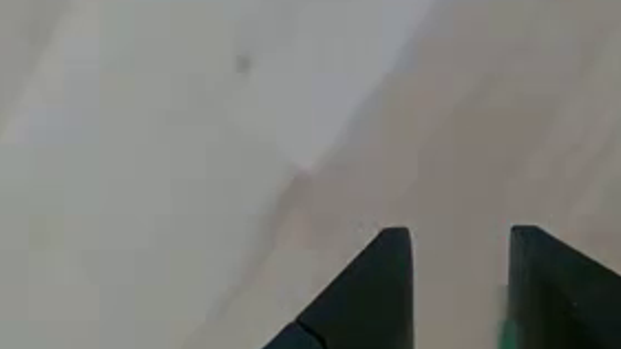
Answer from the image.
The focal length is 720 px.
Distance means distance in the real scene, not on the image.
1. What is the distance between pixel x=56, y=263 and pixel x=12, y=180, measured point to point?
2.9 centimetres
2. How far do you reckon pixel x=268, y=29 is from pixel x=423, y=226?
7.4 centimetres
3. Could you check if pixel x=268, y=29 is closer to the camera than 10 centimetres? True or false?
false
